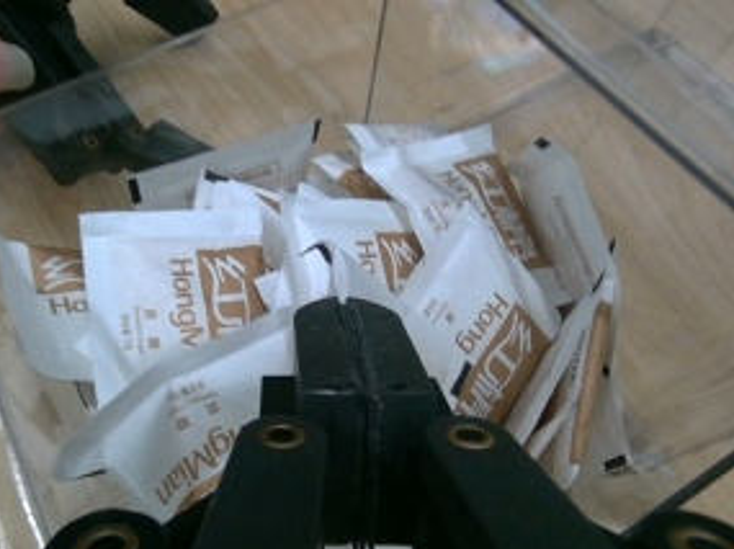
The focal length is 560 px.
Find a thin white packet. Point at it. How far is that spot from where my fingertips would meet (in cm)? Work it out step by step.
Where the fingertips would meet: pixel (337, 341), depth ≈ 11.2 cm
Thin white packet: pixel (173, 264), depth ≈ 15.1 cm
Forward = object depth - fingertip depth = 15.1 - 11.2 = 3.9 cm
Right of the fingertips ≈ -4.1 cm
Down from the fingertips ≈ -1.9 cm
Distance = √(forward² + right² + down²) = √(3.9² + (-4.1)² + (-1.9)²) = 6.0 cm
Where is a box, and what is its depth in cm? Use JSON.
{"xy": [678, 91], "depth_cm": 27.3}
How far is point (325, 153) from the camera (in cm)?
19.3
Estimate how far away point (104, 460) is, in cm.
10.9
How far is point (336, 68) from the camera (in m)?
0.273
